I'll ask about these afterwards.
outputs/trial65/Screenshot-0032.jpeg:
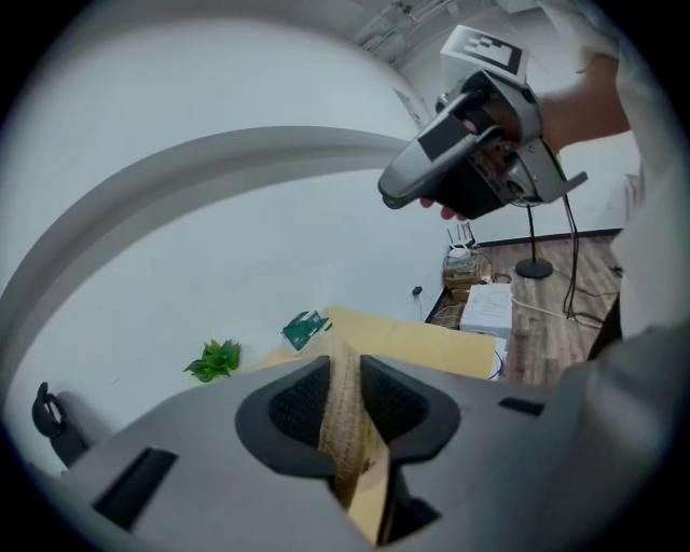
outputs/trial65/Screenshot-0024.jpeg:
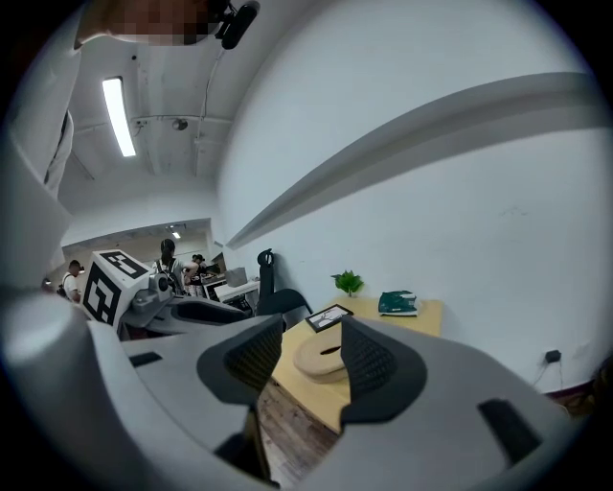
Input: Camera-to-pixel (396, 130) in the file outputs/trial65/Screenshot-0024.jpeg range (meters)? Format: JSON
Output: {"result_m": 0.449}
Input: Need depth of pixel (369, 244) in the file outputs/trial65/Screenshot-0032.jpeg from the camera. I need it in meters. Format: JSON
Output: {"result_m": 0.927}
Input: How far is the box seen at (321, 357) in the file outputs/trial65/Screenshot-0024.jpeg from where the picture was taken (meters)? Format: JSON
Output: {"result_m": 0.369}
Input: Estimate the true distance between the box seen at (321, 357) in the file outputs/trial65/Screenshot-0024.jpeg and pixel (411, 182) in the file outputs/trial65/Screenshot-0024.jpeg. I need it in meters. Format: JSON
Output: {"result_m": 0.750}
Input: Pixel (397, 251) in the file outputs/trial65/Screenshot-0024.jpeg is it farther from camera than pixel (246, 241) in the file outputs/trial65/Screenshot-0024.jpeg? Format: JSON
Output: {"result": false}
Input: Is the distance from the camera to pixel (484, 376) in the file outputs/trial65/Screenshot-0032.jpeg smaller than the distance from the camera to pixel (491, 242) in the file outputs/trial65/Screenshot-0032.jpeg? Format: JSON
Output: {"result": true}
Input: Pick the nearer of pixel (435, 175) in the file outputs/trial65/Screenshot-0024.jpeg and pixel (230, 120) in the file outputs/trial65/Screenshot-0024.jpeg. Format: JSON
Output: {"result": "pixel (435, 175) in the file outputs/trial65/Screenshot-0024.jpeg"}
